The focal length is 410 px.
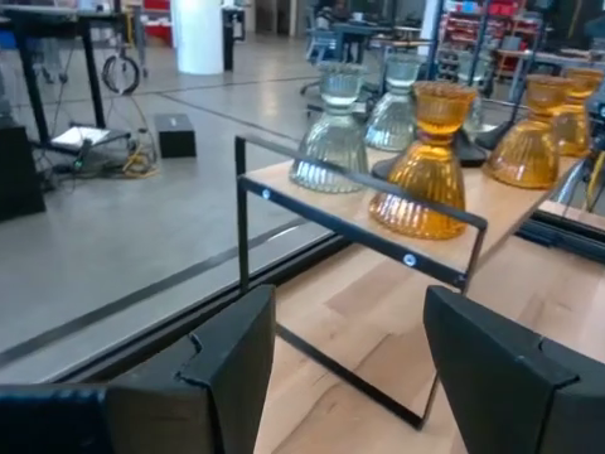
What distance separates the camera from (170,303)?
5.548 feet

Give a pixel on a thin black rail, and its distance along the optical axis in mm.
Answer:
[362, 208], 304 mm

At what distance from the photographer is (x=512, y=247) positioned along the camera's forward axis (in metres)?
0.560

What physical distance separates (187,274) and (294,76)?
503.9 centimetres

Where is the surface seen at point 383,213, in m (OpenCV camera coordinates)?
(0.057, -0.009, 0.283)

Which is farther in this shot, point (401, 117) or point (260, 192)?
point (401, 117)

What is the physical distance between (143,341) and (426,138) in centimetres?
28.4

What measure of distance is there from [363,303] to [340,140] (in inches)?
7.46

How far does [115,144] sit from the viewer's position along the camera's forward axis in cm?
317.4

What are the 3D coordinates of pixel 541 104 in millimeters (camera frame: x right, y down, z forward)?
(210, -108, 350)

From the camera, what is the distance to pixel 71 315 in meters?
1.591

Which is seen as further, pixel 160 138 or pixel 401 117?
pixel 160 138

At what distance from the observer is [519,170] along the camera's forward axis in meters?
0.366

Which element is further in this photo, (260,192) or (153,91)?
(153,91)

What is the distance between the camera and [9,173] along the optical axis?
2.131m

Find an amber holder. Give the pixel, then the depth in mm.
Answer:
(425, 164), 273 mm

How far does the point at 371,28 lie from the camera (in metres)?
3.948

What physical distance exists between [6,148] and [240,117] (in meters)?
2.443

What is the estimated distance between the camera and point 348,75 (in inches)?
11.94
